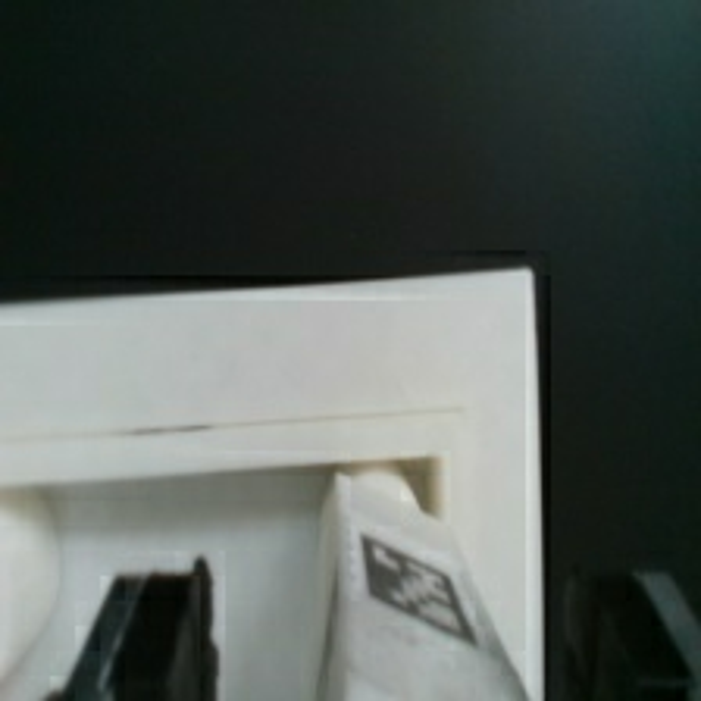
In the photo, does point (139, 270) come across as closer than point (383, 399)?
No

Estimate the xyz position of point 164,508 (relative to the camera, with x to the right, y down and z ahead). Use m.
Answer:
(-0.060, 0.029, 0.155)

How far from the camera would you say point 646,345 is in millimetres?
164

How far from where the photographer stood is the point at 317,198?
0.159 m

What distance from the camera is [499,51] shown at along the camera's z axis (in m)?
0.160

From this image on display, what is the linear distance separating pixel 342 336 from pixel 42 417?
0.256 ft

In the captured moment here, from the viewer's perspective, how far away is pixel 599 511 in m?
0.165

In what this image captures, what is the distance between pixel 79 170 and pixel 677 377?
0.197m

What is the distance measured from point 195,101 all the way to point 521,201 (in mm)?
106

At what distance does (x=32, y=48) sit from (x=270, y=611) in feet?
0.407

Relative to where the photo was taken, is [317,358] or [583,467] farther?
[583,467]

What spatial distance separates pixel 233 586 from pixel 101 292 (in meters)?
0.067

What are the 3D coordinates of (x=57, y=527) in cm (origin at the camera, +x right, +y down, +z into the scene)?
(-9.2, 3.2, 15.4)

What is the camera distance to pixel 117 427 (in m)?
0.129

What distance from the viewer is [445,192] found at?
0.160 meters

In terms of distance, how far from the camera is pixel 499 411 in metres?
0.133

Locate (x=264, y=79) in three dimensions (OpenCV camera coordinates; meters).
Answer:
(-0.029, -0.047, 0.157)

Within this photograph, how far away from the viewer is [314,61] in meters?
0.158

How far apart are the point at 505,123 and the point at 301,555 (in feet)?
0.335

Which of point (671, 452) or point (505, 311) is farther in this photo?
point (671, 452)

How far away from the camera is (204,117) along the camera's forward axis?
0.157 m
